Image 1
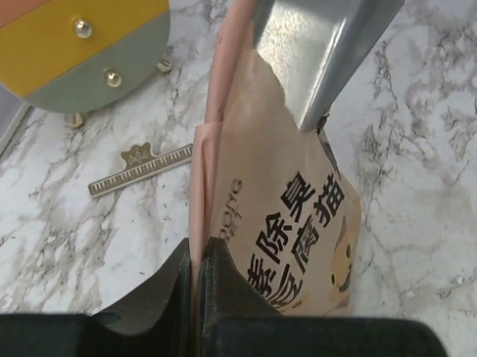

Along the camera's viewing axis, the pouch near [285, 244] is 0.200 m out.
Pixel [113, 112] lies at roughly 0.556 m from the camera.
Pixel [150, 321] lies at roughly 0.068 m from the camera.
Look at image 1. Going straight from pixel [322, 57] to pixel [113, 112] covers 0.420 m.
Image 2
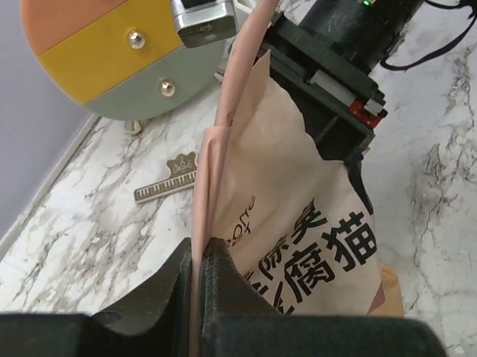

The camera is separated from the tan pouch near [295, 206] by 0.195 m.
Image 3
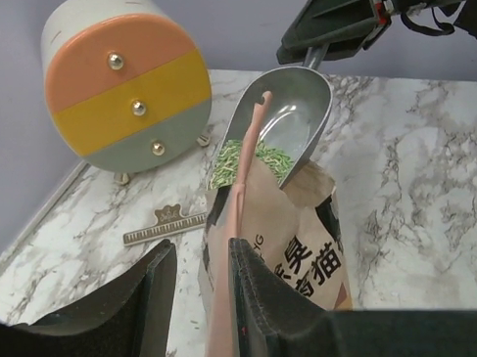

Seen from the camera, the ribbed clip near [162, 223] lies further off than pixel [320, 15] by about 0.208 m.
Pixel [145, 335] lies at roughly 0.084 m from the camera.
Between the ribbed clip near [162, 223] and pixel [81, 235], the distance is 0.144 m.
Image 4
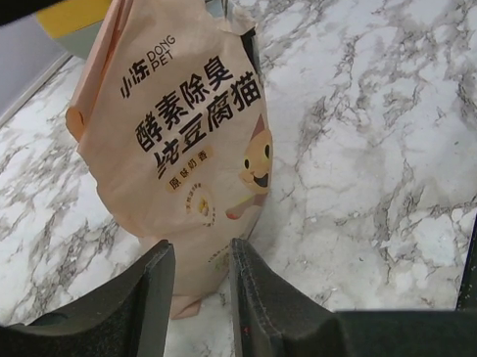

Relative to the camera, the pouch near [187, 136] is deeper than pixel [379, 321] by 0.269 m.
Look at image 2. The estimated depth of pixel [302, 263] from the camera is 0.208 m.
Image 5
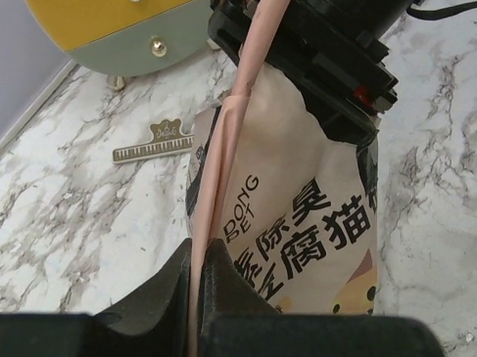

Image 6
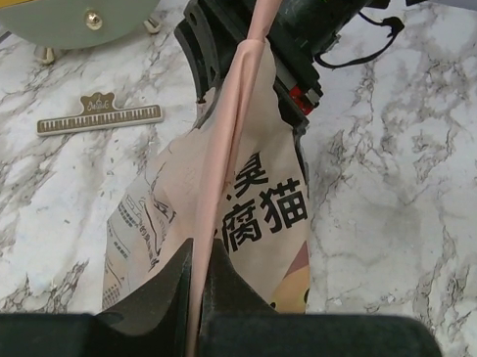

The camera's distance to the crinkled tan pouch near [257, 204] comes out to 0.212 m.
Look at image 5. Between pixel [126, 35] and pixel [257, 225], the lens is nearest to pixel [257, 225].
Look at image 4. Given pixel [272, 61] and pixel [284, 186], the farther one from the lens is pixel [272, 61].
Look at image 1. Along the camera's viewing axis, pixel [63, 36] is 0.441 m out.
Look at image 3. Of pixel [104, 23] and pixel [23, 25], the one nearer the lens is pixel [104, 23].
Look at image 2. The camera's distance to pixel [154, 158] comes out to 0.535 m.
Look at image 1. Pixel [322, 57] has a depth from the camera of 0.202 m.
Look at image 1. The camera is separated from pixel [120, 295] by 0.405 m.
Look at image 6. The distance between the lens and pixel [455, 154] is 0.426 m.
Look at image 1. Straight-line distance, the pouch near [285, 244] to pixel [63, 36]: 0.386 m.
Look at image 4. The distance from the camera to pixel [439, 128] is 0.479 m.
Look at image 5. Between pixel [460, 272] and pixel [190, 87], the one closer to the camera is pixel [460, 272].
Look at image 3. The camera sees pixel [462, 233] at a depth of 0.464 m.
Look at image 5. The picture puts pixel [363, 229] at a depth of 0.220 m.
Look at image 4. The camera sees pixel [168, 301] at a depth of 0.135 m.
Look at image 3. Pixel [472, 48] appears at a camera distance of 0.644 m.
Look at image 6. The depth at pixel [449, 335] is 0.317 m.
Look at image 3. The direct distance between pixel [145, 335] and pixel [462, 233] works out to 0.478 m.
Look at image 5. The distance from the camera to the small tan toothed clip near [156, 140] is 0.475 m.
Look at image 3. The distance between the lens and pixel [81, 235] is 0.589 m.
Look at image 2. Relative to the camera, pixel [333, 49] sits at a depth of 0.233 m.
